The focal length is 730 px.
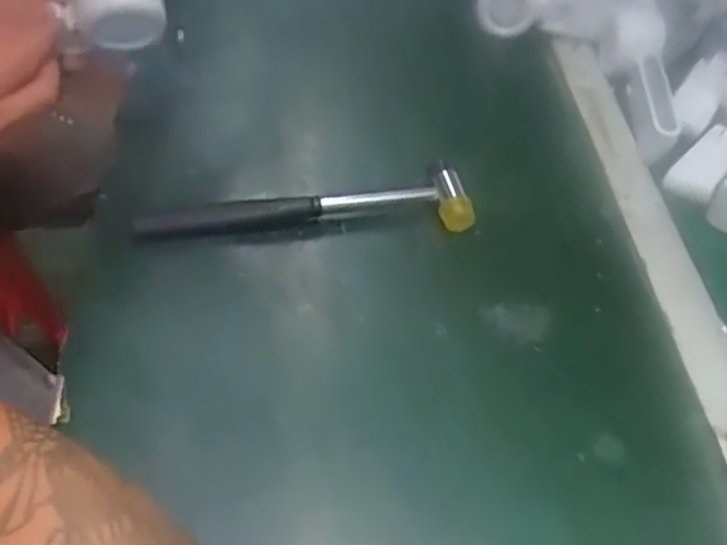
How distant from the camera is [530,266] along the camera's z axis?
0.52 metres

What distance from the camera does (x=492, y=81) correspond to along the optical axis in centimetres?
71.3

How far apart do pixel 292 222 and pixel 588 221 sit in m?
0.22

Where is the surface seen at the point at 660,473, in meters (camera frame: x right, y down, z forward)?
(0.172, 0.116, 0.422)

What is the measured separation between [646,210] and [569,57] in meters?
0.18

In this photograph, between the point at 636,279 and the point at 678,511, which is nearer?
the point at 678,511

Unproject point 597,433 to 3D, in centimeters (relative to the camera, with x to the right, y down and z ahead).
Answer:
(14.1, 9.7, 43.8)

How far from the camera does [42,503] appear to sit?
0.31m

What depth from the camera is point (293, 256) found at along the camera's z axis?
0.51 meters

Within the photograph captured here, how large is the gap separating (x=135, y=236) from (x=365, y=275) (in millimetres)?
161

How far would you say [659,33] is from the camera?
64.5 cm

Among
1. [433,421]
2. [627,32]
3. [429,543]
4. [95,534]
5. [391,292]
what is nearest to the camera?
[95,534]

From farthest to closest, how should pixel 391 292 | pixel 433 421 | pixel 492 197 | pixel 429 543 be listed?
pixel 492 197, pixel 391 292, pixel 433 421, pixel 429 543

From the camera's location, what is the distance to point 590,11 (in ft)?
2.22

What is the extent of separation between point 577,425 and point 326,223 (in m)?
0.22

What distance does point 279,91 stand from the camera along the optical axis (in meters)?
0.58

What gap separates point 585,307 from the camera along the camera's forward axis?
1.620 feet

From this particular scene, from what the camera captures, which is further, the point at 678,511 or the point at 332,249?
the point at 332,249

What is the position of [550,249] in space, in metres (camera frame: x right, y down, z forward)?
(0.136, -0.017, 0.529)

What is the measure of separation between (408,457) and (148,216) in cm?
23.7

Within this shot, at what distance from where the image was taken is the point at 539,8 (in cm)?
67.2

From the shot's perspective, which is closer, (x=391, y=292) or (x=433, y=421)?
(x=433, y=421)

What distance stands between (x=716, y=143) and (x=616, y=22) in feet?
0.46
